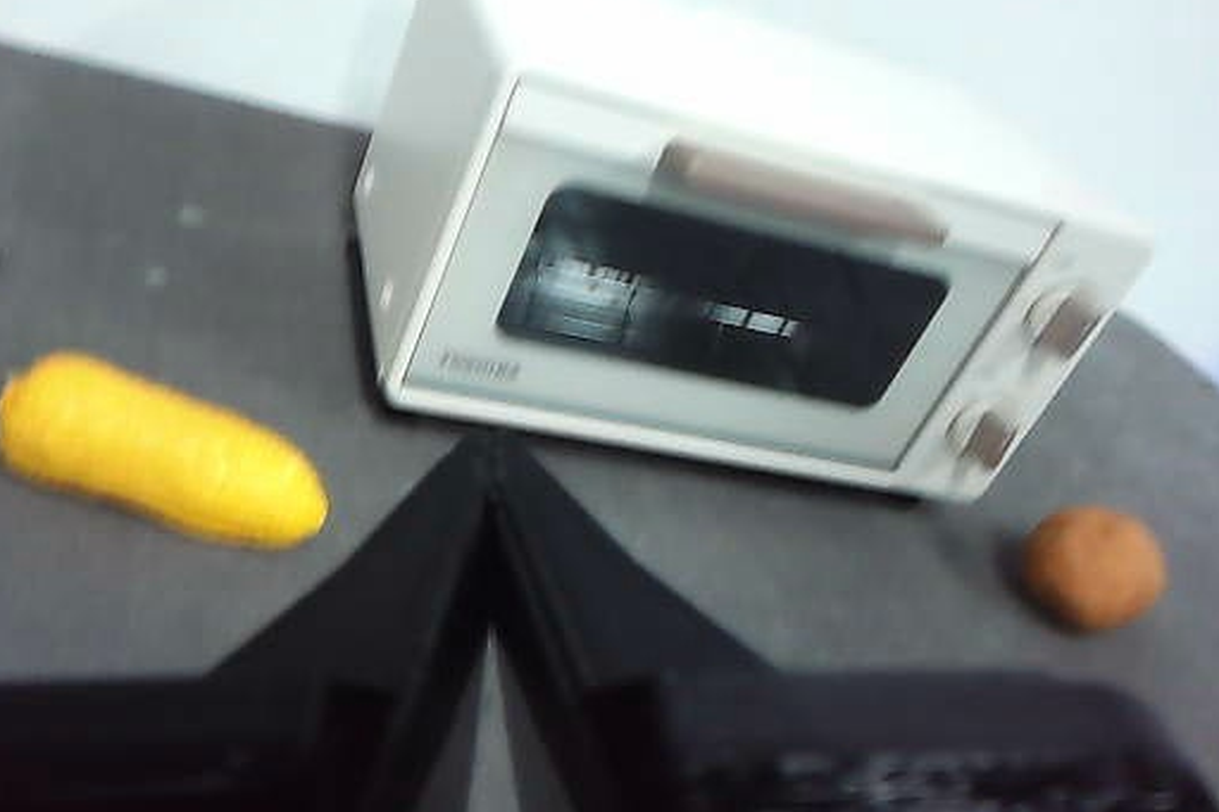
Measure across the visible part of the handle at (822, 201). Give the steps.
Physical span: about 13.6 cm
Opposite edges: (659, 159), (945, 233)
Span in pixels = sqrt((945 - 659)^2 + (233 - 159)^2) = 295 px
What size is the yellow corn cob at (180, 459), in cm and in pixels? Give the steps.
Physical span: about 13.6 cm
Opposite edges: (0, 397), (326, 509)
Span in pixels = sqrt((326 - 0)^2 + (509 - 397)^2) = 345 px
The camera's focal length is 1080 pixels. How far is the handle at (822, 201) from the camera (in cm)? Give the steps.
Depth = focal length * physical span / span in pixels = 1080 * 13.6 / 295 = 49.8 cm
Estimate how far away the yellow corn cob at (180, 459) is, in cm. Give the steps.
Depth = focal length * physical span / span in pixels = 1080 * 13.6 / 345 = 42.6 cm
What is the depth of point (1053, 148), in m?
1.01
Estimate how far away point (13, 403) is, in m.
0.43
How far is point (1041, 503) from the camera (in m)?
0.70
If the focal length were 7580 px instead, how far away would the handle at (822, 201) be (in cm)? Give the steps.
Depth = focal length * physical span / span in pixels = 7580 * 13.6 / 295 = 349.5 cm
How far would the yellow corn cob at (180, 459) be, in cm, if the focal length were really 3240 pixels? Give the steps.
Depth = focal length * physical span / span in pixels = 3240 * 13.6 / 345 = 127.7 cm
